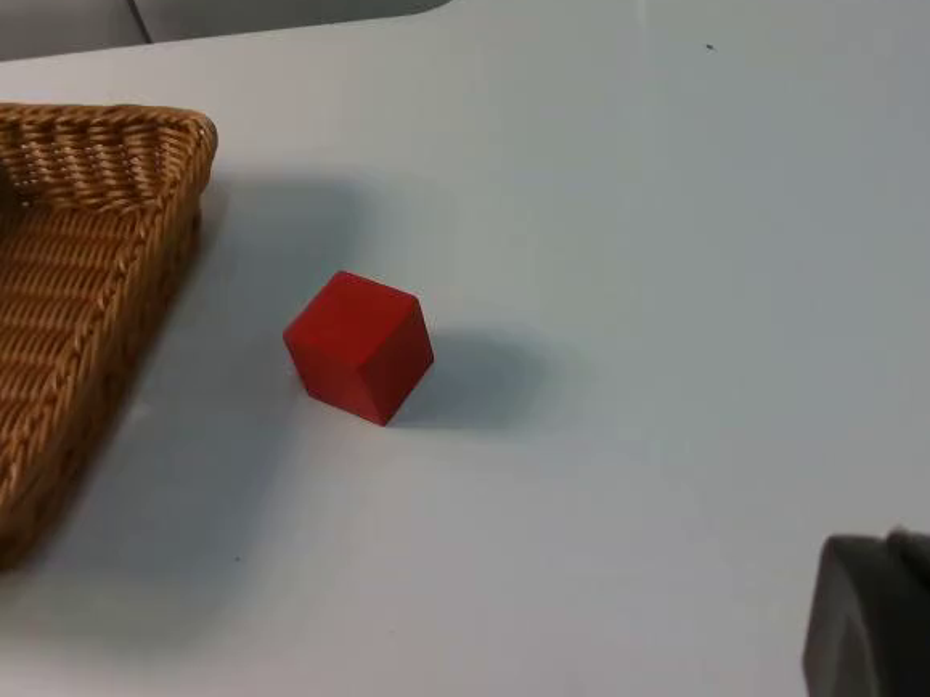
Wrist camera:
- With pixel columns counted from the left edge, is the basket at 101,183's column minus the centre column negative or positive?
= negative
- Which side, left or right, should the arm veer to deliberately nudge the basket at 101,183?
= left
